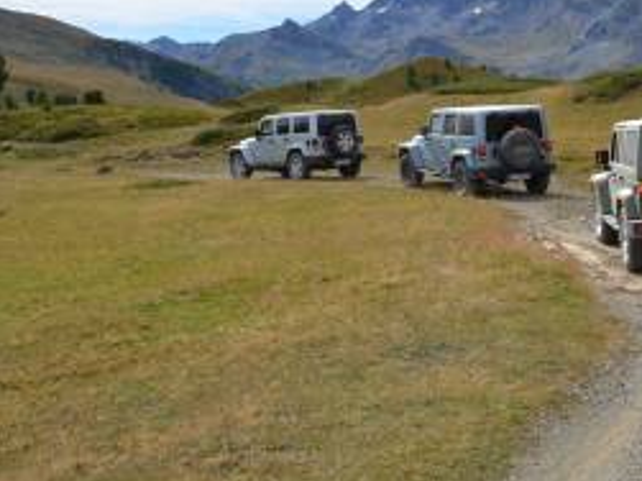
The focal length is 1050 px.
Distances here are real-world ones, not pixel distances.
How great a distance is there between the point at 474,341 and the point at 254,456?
4794 millimetres

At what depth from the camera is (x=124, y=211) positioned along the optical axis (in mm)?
37230

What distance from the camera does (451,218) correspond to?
27.4 metres

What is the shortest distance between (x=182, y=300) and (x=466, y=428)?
10.4m

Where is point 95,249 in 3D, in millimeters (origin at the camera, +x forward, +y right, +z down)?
(28705, -6157, 231)

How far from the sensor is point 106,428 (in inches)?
504

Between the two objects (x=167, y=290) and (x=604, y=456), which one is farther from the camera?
(x=167, y=290)

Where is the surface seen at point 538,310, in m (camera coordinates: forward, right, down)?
(16.14, 3.31, 1.06)

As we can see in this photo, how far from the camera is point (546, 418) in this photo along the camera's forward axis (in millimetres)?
11330

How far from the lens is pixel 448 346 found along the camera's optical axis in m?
14.5

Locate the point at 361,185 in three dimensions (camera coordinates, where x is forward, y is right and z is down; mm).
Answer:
(40538, 1584, -2145)

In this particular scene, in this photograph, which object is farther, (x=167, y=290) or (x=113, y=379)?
(x=167, y=290)

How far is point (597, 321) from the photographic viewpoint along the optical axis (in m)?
15.6

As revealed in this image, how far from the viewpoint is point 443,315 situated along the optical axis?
16.1 m

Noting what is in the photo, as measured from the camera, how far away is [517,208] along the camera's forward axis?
30.2 m

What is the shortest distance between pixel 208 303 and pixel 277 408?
7.85 meters

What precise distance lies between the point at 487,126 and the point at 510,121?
76 cm

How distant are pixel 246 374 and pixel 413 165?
25152 millimetres

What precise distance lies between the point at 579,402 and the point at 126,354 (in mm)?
7649

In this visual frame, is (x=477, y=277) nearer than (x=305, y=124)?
Yes

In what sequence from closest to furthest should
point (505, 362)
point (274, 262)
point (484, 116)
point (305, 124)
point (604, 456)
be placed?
point (604, 456) < point (505, 362) < point (274, 262) < point (484, 116) < point (305, 124)

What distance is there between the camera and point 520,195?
33.6m

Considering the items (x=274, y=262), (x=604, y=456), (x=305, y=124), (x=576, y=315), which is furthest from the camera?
(x=305, y=124)
